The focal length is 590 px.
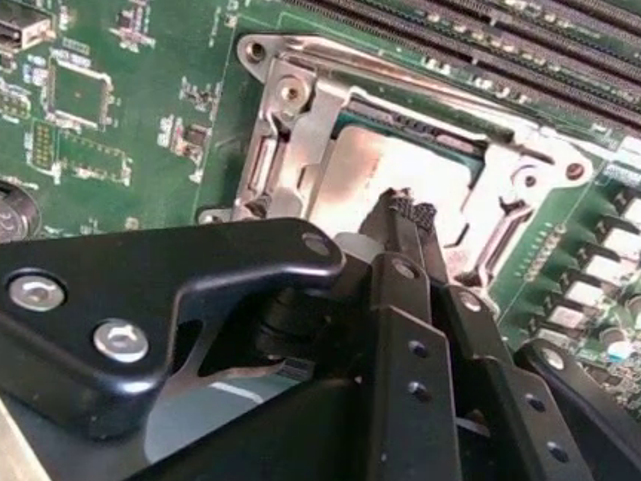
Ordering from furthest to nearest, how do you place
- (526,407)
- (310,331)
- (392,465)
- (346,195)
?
(346,195) → (310,331) → (526,407) → (392,465)

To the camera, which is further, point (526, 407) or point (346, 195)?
point (346, 195)

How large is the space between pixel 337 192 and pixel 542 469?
0.347 ft

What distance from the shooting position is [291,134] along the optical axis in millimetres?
161

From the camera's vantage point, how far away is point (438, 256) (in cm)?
14.6

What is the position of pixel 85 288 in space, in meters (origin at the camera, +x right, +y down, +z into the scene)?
(-0.031, 0.006, 0.079)

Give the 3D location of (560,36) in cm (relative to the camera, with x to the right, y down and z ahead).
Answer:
(5.9, -5.0, 14.2)

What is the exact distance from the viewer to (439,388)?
84mm

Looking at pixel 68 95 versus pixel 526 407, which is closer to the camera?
pixel 526 407

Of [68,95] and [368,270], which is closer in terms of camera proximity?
[368,270]

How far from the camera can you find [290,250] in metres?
0.11

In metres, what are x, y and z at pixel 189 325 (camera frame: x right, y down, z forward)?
(-0.022, 0.014, 0.098)

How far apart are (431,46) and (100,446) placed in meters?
0.12

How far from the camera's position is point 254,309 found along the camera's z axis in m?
0.11

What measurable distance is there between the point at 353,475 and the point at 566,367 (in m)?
0.07

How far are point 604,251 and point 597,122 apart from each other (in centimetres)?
4.1

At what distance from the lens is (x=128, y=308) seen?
3.12 inches

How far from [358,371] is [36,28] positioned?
127 mm

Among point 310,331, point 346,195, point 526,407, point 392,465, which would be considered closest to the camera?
point 392,465

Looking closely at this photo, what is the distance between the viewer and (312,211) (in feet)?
0.57

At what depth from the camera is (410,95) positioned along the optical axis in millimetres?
157

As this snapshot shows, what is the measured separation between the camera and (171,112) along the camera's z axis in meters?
0.17

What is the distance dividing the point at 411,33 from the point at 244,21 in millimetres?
43
